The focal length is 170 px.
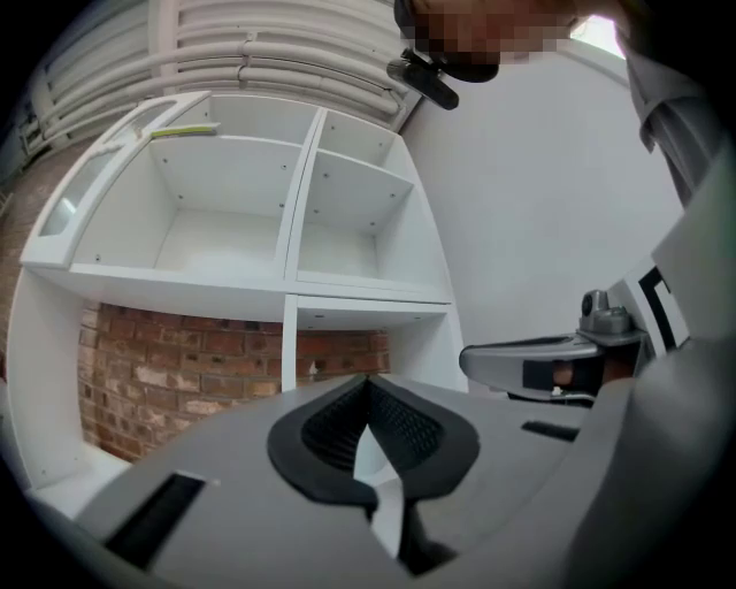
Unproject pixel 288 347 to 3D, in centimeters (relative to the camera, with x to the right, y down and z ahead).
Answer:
(-9.4, 6.5, 18.9)

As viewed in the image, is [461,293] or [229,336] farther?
[461,293]

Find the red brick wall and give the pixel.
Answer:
(174, 369)

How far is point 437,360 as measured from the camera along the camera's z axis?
0.305 metres

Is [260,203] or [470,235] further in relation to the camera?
[470,235]

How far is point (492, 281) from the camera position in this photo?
50.9 centimetres

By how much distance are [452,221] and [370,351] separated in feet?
2.120

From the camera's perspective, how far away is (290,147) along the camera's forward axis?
0.858 ft

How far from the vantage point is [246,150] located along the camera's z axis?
244 millimetres

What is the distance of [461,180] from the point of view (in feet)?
2.148

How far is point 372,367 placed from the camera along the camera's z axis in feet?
1.756

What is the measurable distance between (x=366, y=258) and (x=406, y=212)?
0.643 ft

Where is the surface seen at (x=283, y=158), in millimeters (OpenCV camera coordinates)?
(-171, -272, 278)

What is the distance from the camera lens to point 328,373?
47.6cm

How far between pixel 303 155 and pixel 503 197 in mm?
640

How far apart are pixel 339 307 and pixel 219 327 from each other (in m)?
0.409

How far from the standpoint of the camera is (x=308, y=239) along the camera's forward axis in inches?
19.54

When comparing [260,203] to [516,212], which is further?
[516,212]
